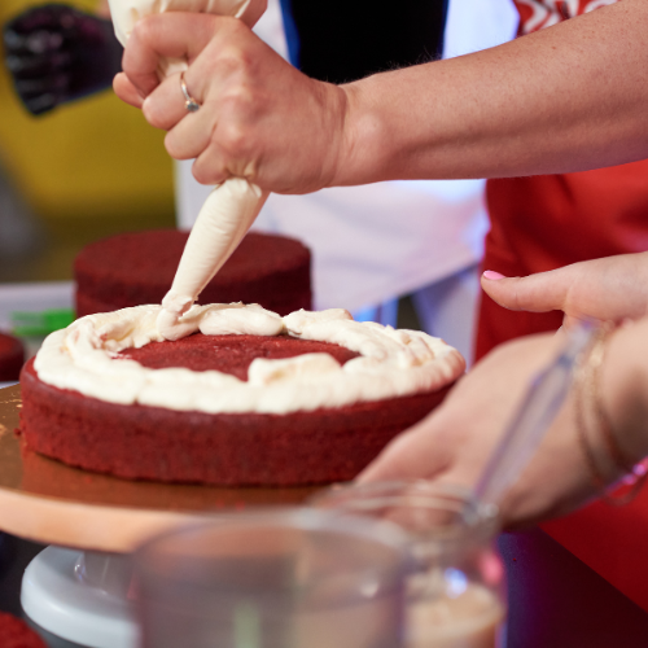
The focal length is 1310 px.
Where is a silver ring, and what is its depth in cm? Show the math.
Location: (188, 97)
Edges: (180, 74), (195, 112)
Apparent span = sqrt((195 - 180)**2 + (112 - 74)**2) = 41 px
Real span ~ 2.1 cm
Distance = focal length * real span / apparent span = 1310 * 2.1 / 41 = 67.1 cm
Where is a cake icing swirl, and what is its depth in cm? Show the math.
Location: (263, 381)
Edges: (38, 358), (462, 366)
Apparent span = sqrt((462 - 38)**2 + (366 - 358)**2) = 424 px
Real span ~ 20.2 cm
Distance = focal length * real span / apparent span = 1310 * 20.2 / 424 = 62.4 cm
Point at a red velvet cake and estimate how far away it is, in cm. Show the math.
Location: (231, 398)
Edges: (21, 410), (445, 390)
Apparent span = sqrt((445 - 21)**2 + (410 - 390)**2) = 424 px
Real span ~ 19.6 cm
Distance = focal length * real span / apparent span = 1310 * 19.6 / 424 = 60.6 cm
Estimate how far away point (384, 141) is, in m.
0.680
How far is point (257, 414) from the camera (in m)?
0.590
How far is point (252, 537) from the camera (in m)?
0.435
